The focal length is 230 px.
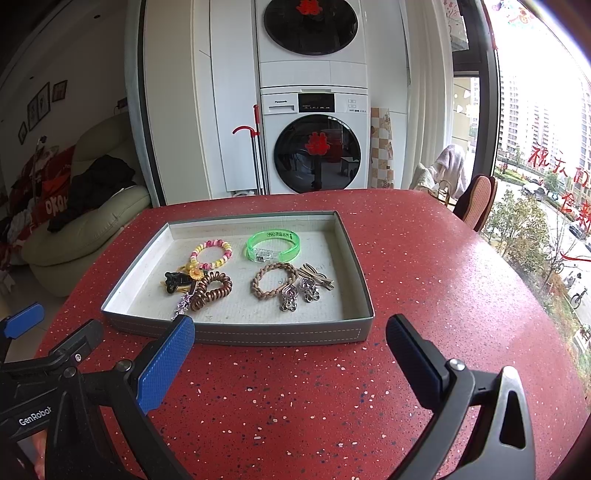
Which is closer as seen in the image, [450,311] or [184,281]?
[450,311]

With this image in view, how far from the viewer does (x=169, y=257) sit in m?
0.322

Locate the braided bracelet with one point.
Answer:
[275,281]

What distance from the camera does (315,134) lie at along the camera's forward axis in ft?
3.616

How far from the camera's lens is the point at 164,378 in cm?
6.9

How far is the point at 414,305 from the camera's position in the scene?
221mm

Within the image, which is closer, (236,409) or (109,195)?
(236,409)

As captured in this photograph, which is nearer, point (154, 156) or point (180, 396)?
point (180, 396)

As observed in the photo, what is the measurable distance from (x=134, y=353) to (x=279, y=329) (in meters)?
0.163

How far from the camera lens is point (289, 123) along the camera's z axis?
1.067 meters

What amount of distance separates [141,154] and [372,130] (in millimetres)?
1263

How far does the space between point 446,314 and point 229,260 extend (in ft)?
0.926

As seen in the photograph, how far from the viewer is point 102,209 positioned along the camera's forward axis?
742mm

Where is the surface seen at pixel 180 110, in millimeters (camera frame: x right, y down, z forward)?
(-477, -617, 767)

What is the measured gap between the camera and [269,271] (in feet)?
0.915

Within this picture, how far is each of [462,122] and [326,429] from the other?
179.3cm

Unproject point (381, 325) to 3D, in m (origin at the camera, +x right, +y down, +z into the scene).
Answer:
(0.091, 0.073, 0.206)

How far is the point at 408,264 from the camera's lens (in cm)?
28.0
